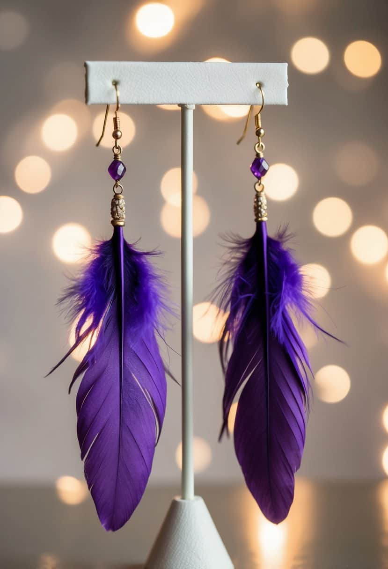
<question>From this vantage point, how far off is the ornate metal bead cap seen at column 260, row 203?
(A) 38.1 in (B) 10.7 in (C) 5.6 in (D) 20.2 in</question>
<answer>B</answer>
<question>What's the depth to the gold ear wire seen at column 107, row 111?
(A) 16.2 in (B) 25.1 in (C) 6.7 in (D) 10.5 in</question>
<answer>D</answer>
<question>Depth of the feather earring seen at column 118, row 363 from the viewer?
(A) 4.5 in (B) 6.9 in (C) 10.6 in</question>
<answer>C</answer>
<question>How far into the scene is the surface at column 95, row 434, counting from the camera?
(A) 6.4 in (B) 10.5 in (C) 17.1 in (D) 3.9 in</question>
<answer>B</answer>
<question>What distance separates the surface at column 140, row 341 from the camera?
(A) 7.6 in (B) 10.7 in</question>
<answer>B</answer>
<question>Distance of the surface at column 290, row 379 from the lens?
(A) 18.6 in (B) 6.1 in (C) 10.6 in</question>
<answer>C</answer>
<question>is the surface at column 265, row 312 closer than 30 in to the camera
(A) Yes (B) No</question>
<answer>A</answer>
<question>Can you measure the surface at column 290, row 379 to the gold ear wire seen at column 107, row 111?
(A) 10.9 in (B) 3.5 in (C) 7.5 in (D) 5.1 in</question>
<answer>B</answer>
